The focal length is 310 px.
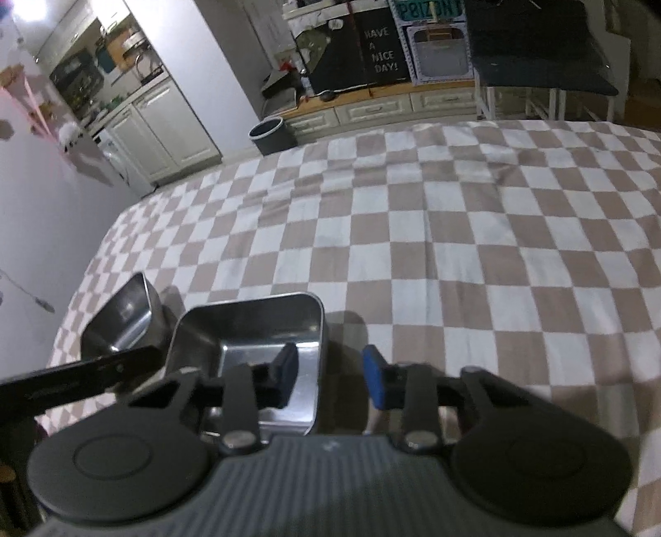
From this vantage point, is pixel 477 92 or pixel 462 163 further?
pixel 477 92

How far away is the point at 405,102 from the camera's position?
1.586 m

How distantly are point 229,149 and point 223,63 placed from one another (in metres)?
0.698

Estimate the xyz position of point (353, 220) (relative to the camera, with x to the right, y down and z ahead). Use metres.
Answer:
(0.022, -0.060, 0.307)

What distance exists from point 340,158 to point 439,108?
1.621 metres

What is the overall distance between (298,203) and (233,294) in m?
0.129

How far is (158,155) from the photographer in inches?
84.33

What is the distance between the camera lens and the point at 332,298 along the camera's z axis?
263 millimetres

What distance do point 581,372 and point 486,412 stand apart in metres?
0.173

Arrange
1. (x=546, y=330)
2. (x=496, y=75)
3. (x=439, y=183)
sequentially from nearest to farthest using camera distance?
1. (x=546, y=330)
2. (x=439, y=183)
3. (x=496, y=75)

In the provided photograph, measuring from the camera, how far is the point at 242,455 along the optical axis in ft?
0.168

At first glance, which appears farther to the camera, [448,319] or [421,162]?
[421,162]

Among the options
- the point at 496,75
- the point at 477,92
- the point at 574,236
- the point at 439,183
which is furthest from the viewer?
the point at 477,92

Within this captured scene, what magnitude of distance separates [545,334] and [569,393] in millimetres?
49

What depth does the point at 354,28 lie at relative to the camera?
4.224 feet

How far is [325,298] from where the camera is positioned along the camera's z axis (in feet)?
0.873

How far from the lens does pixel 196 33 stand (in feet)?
4.115

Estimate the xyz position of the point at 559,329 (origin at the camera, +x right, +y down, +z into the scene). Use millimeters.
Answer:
(170, 37, 180)

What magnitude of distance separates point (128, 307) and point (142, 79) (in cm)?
229.6

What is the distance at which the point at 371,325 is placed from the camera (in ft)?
0.780

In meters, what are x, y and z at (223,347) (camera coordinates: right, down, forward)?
(-0.097, 0.061, 0.262)

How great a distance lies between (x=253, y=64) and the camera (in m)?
1.687
